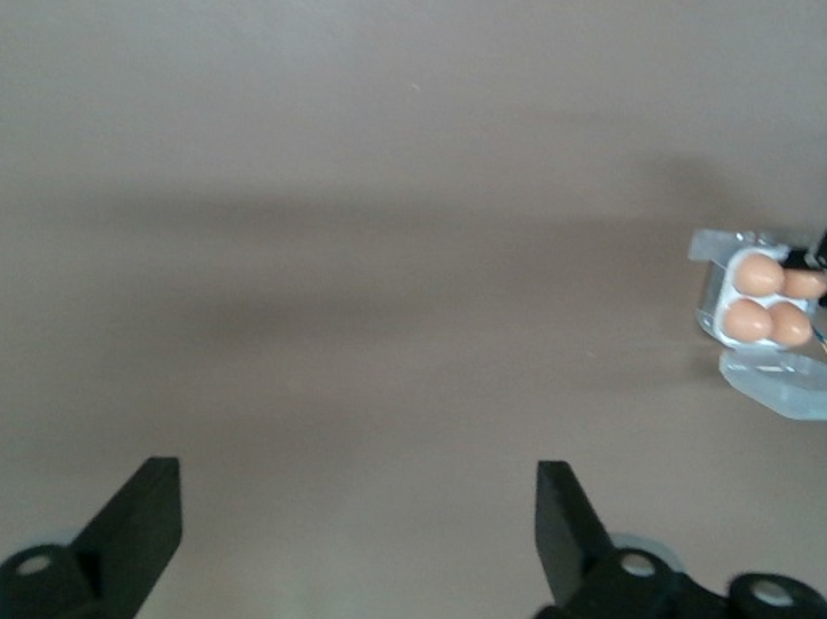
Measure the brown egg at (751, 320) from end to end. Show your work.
Actual size ≈ 4.2 cm
Endpoints: (723, 320), (771, 320)
Apparent size = 771 − 723 = 48 px
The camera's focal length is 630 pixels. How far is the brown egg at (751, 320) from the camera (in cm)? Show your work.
Distance from the camera = focal length × actual size ÷ apparent size = 630 × 4.2 ÷ 48 = 55.1 cm
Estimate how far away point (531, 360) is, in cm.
59.6
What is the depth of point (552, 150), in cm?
54.5
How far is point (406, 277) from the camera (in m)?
0.550
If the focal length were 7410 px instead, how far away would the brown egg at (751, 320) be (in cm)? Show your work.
Distance from the camera = focal length × actual size ÷ apparent size = 7410 × 4.2 ÷ 48 = 648.4 cm
